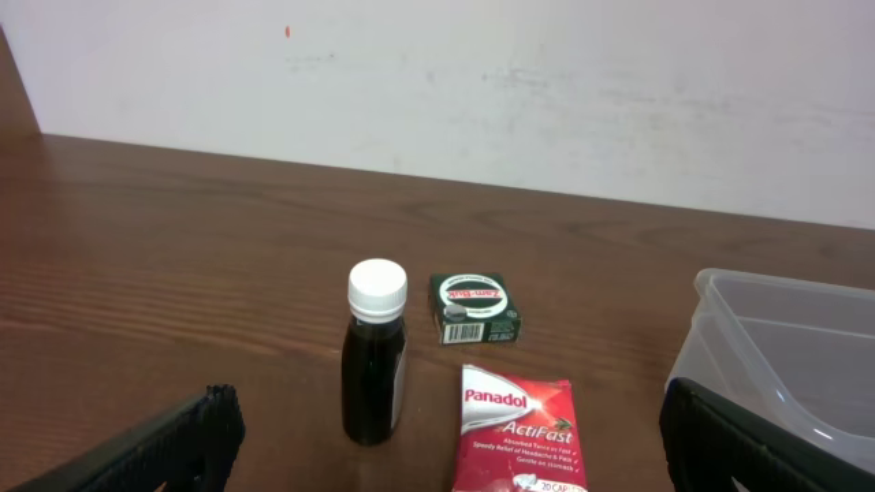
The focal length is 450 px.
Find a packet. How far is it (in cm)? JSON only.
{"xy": [517, 457], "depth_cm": 23.3}
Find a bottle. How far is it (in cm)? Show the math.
Pixel: (375, 343)
Opposite edges: (343, 352), (405, 353)
Span in the image = √((405 − 343)² + (353 − 352)²) = 62 px
Physical span ≈ 3.3 cm
Depth = focal length × physical span / span in the image = 450 × 3.3 / 62 = 24.0 cm
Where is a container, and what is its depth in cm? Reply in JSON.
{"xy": [779, 346], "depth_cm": 31.2}
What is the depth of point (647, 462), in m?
0.276
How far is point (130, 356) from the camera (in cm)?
30.4
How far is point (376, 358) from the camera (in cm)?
23.2
